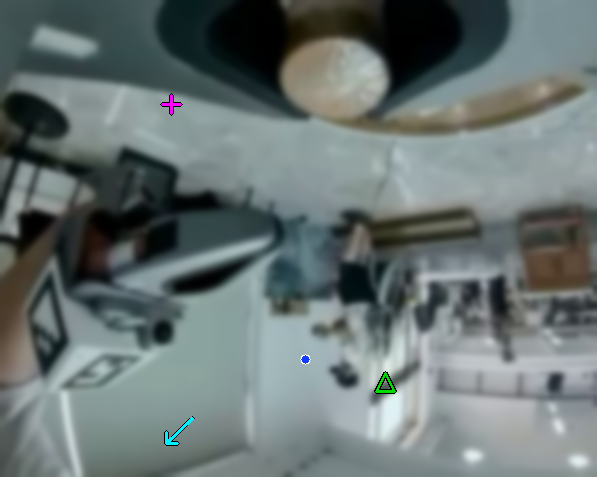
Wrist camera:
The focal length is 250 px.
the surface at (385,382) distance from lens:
4.76 meters
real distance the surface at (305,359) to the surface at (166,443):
1.77 meters
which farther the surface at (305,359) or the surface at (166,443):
The surface at (305,359)
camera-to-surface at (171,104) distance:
1.02 meters
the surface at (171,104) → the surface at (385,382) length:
5.84 meters
